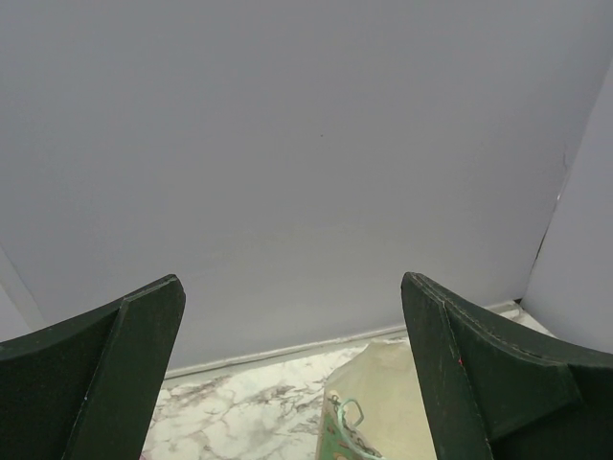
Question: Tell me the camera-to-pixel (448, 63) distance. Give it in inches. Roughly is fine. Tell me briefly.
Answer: That's 26 inches.

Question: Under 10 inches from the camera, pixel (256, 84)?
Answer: Nope.

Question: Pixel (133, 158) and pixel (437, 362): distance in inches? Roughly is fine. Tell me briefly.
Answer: ~23 inches

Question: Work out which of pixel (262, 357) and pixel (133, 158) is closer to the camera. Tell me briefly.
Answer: Pixel (133, 158).

